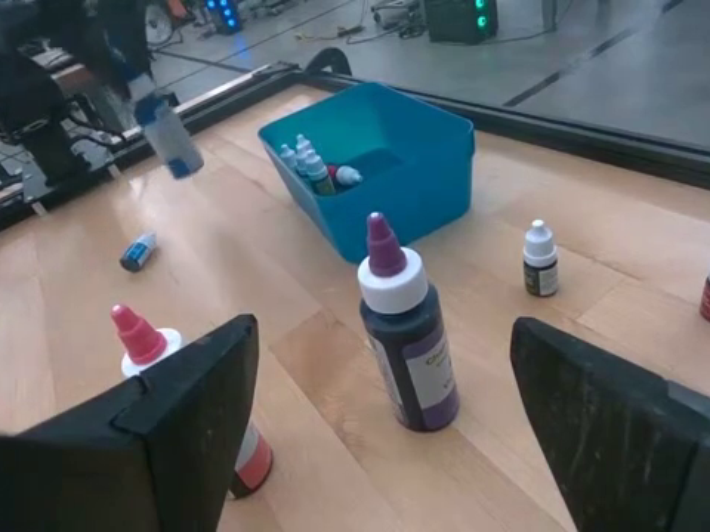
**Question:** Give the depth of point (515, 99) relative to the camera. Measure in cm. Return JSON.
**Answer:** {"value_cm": 236.3}

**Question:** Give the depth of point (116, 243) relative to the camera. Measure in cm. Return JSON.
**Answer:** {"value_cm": 50.2}

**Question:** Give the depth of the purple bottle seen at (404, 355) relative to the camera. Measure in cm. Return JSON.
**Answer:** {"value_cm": 20.2}

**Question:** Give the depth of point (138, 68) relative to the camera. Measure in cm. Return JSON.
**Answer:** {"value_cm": 40.6}

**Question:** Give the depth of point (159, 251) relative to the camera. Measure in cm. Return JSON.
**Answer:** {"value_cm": 46.2}

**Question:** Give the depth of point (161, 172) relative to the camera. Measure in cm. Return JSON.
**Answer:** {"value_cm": 62.9}

